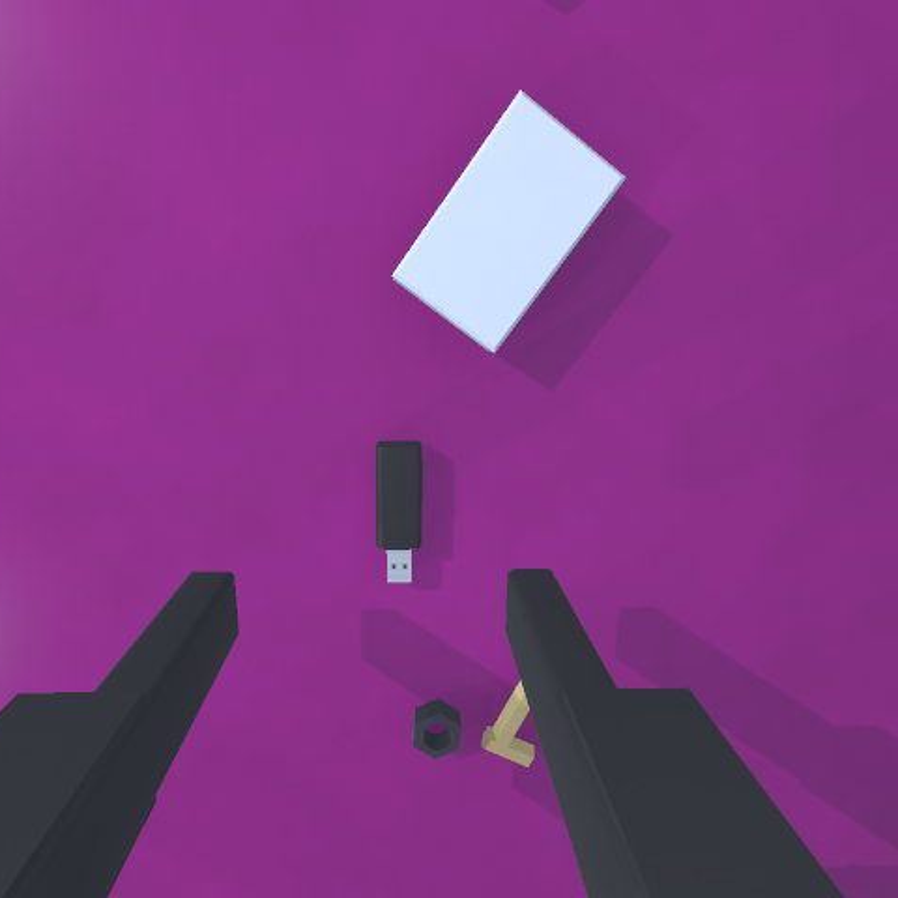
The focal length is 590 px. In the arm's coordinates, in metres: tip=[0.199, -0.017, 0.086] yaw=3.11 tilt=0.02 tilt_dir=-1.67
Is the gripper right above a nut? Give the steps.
Nut: at (436, 739)
Where the gripper would land: (377, 550)
Error right in the image: about 0.020 m
Error up in the image: about -0.070 m
Image right, in the arm's axes = (cos(yaw), sin(yaw)) = (cos(3.11), sin(3.11)) = (-1.000, 0.032)
Image up, in the arm's axes = (-sin(yaw), cos(yaw)) = (-0.032, -1.000)
Move = error right * image right + error up * image up = 0.020 * (-1.000, 0.032) + (-0.070) * (-0.032, -1.000) = (-0.018, 0.071) m
Target = tip + move = (0.199, -0.017) + (-0.018, 0.071) = (0.181, 0.054) m
Length of the move = sqrt((-0.018)^2 + 0.071^2) = 0.073 m
Lined up (within 0.02 m)? 0.073 >= 0.02, so no
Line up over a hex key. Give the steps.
Hex key: at (507, 728)
Where the gripper would land: (377, 550)
Error right in the image: about 0.045 m
Error up in the image: about -0.064 m
Image right, in the arm's axes = (cos(yaw), sin(yaw)) = (cos(3.11), sin(3.11)) = (-1.000, 0.032)
Image up, in the arm's axes = (-sin(yaw), cos(yaw)) = (-0.032, -1.000)
Move = error right * image right + error up * image up = 0.045 * (-1.000, 0.032) + (-0.064) * (-0.032, -1.000) = (-0.043, 0.065) m
Target = tip + move = (0.199, -0.017) + (-0.043, 0.065) = (0.156, 0.048) m
Length of the move = sqrt((-0.043)^2 + 0.065^2) = 0.078 m
Lined up already (within 0.02 m)? 0.078 >= 0.02, so no
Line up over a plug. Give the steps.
Plug: at (399, 504)
Where the gripper would land: (377, 550)
Error right in the image: about 0.008 m
Error up in the image: about 0.019 m
Image right, in the arm's axes = (cos(yaw), sin(yaw)) = (cos(3.11), sin(3.11)) = (-1.000, 0.032)
Image up, in the arm's axes = (-sin(yaw), cos(yaw)) = (-0.032, -1.000)
Move = error right * image right + error up * image up = 0.008 * (-1.000, 0.032) + 0.019 * (-0.032, -1.000) = (-0.009, -0.019) m
Target = tip + move = (0.199, -0.017) + (-0.009, -0.019) = (0.190, -0.036) m
Length of the move = sqrt((-0.009)^2 + (-0.019)^2) = 0.021 m
Lined up already (within 0.02 m)? 0.021 >= 0.02, so no
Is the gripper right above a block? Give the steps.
Block: at (507, 223)
Where the gripper would land: (377, 550)
Error right in the image: about 0.038 m
Error up in the image: about 0.101 m
Image right, in the arm's axes = (cos(yaw), sin(yaw)) = (cos(3.11), sin(3.11)) = (-1.000, 0.032)
Image up, in the arm's axes = (-sin(yaw), cos(yaw)) = (-0.032, -1.000)
Move = error right * image right + error up * image up = 0.038 * (-1.000, 0.032) + 0.101 * (-0.032, -1.000) = (-0.041, -0.100) m
Target = tip + move = (0.199, -0.017) + (-0.041, -0.100) = (0.158, -0.117) m
Length of the move = sqrt((-0.041)^2 + (-0.100)^2) = 0.108 m
Lined up (within 0.02 m)? 0.108 >= 0.02, so no
